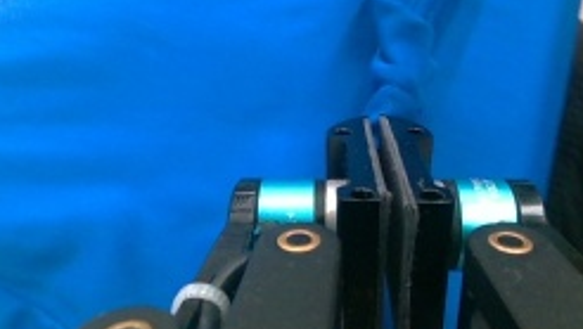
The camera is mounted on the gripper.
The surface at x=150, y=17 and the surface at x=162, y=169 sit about 0.058 metres from each other.
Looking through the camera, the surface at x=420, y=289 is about 0.084 metres away.
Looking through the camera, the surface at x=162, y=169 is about 0.141 metres away.
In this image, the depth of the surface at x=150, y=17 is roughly 0.170 metres.
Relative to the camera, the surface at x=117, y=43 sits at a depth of 0.164 metres.
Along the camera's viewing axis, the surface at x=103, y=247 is 0.135 metres out.
